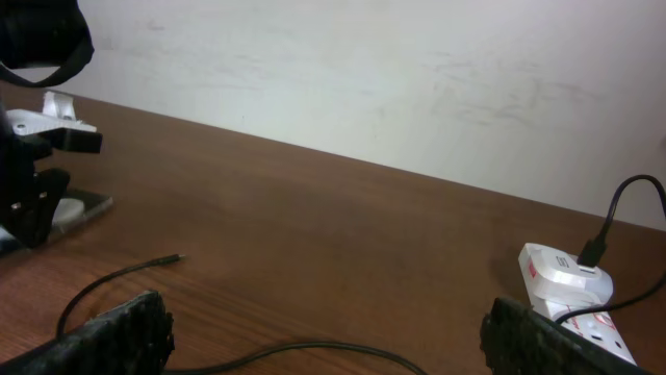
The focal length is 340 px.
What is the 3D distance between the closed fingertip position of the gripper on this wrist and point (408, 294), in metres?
0.28

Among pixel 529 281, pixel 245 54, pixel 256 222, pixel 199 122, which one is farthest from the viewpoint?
pixel 199 122

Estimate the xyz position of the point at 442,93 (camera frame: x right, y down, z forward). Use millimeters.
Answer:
(184, -152, 549)

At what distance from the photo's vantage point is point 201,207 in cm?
43.9

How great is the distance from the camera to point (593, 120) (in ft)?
1.66

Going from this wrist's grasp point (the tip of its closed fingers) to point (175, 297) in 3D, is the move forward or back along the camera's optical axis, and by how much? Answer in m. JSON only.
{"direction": "forward", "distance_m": 0.212}

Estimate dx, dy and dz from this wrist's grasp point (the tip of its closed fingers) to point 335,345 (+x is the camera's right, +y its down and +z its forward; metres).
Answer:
(0.005, 0.099, 0.190)

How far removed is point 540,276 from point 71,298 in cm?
43.1

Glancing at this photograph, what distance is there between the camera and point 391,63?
0.55 m

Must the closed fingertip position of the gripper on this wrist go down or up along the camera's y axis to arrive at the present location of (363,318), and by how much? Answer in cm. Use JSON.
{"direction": "down", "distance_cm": 8.8}

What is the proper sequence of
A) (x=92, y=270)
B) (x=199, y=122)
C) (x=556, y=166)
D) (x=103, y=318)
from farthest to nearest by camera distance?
1. (x=199, y=122)
2. (x=556, y=166)
3. (x=92, y=270)
4. (x=103, y=318)

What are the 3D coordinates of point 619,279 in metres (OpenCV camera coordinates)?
(0.362, 0.117, 0.418)

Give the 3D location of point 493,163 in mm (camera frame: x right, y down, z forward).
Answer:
(279, -40, 573)

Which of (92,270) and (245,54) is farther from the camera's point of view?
(245,54)

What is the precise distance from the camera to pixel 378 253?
0.40m

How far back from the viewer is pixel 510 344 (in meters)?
0.08

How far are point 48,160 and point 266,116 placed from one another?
0.35 metres

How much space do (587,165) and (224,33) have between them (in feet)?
2.15

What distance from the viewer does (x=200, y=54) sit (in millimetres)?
639

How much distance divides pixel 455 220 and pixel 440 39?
27.7cm

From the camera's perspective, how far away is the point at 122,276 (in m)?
0.32

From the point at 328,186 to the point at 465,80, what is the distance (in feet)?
0.90

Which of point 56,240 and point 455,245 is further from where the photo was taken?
point 455,245

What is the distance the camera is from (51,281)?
305 mm

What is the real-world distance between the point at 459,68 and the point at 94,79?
2.458ft

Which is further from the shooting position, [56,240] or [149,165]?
[149,165]

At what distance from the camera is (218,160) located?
0.57 meters
